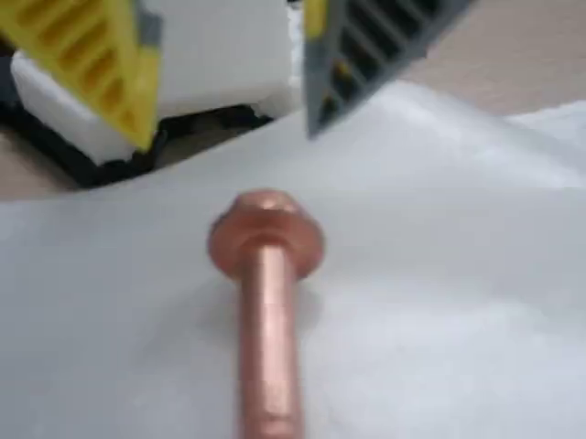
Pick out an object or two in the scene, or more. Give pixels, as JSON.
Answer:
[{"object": "copper bolt", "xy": [266, 275]}, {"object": "white sheet", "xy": [458, 275]}]

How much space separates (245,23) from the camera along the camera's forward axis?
0.435 feet

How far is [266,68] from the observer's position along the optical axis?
0.143 metres

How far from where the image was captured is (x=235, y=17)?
0.429 ft

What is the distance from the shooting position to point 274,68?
0.470 feet

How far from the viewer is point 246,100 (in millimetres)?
149

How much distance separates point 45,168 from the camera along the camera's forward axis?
15.6cm
